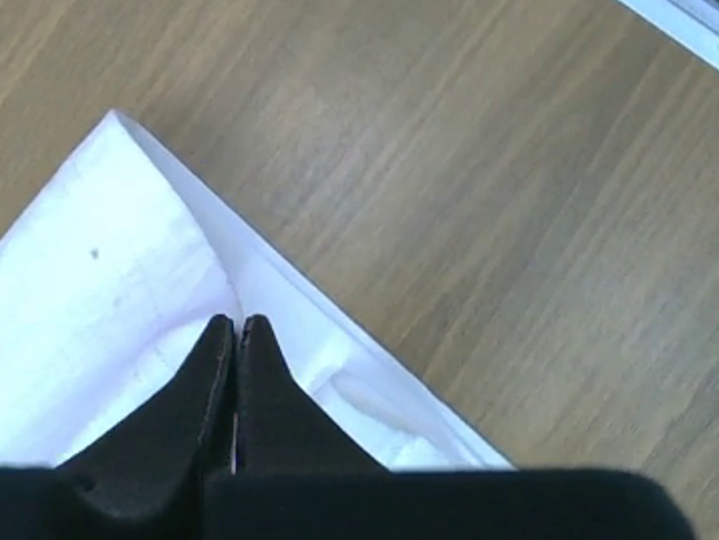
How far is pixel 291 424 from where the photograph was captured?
0.095 metres

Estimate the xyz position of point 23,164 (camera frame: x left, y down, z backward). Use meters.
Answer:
(0.109, -0.034, -0.245)

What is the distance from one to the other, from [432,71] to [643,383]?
11.1 centimetres

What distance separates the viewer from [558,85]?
0.789 ft

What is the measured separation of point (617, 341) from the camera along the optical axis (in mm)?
242

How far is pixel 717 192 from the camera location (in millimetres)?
240

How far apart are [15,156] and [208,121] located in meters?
0.065

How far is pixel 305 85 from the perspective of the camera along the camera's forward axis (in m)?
0.242

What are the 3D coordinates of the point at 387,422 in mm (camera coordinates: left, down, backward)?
(-8, 45, -238)

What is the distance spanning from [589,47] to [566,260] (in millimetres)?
64

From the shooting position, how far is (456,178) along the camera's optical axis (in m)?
0.242

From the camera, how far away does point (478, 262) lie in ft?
0.794

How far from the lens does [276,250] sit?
243 mm

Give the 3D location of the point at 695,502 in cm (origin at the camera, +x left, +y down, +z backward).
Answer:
(-9.6, 6.7, -24.2)

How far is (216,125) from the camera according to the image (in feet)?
0.798

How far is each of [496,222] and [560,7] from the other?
0.067 metres

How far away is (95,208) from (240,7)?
78 mm

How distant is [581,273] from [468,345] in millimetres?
39
